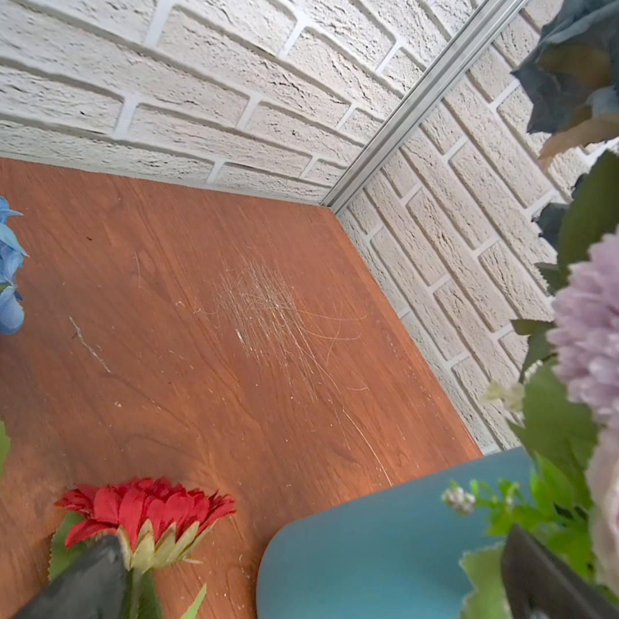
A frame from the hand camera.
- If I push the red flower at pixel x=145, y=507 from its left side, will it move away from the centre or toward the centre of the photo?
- Toward the centre
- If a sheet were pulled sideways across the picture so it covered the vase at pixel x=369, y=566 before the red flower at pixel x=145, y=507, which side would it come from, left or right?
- Right
